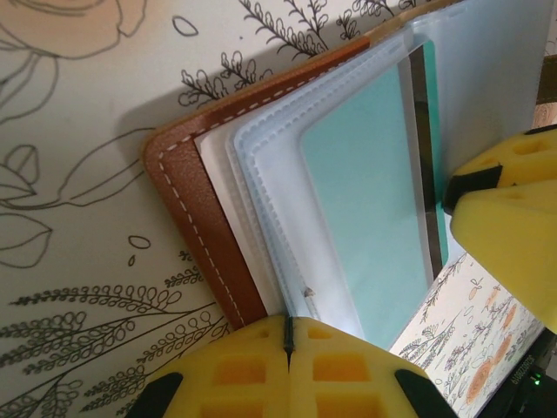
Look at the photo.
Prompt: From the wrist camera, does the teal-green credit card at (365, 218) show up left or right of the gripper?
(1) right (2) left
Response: 1

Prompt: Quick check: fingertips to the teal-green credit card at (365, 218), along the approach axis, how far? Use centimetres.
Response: 1.5 cm

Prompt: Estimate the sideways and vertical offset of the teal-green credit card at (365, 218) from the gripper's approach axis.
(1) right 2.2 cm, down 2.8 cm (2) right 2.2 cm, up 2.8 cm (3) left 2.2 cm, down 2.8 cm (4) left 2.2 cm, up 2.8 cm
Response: 2

